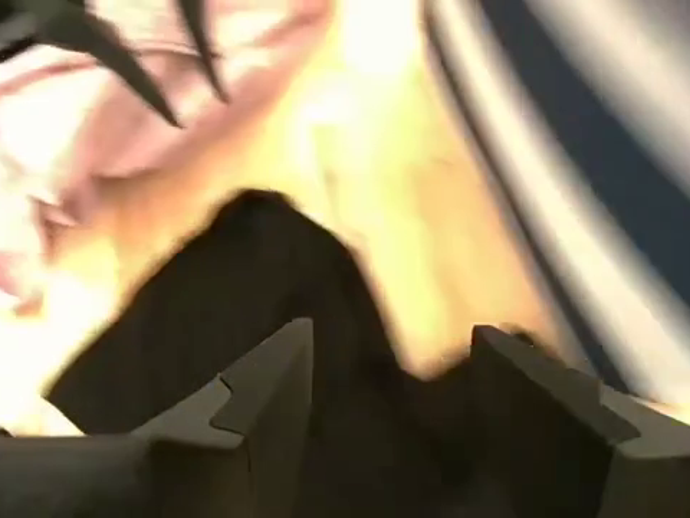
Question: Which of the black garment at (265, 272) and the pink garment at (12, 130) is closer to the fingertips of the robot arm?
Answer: black garment

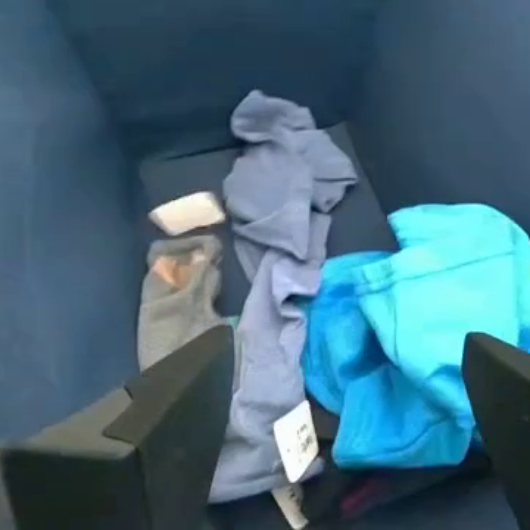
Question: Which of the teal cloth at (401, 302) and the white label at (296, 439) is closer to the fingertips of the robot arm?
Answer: teal cloth

